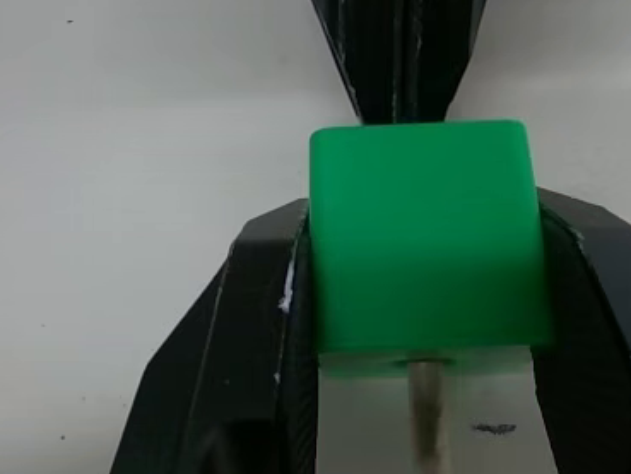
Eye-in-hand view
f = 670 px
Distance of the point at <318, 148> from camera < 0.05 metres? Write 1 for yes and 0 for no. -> 0
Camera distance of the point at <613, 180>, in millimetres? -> Approximately 102 millimetres
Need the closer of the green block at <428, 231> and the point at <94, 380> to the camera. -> The green block at <428, 231>
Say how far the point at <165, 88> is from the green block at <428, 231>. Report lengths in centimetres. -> Approximately 5.7 centimetres
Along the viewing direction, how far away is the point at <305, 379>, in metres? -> Approximately 0.074 metres
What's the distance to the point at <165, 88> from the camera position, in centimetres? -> Approximately 11.2 centimetres
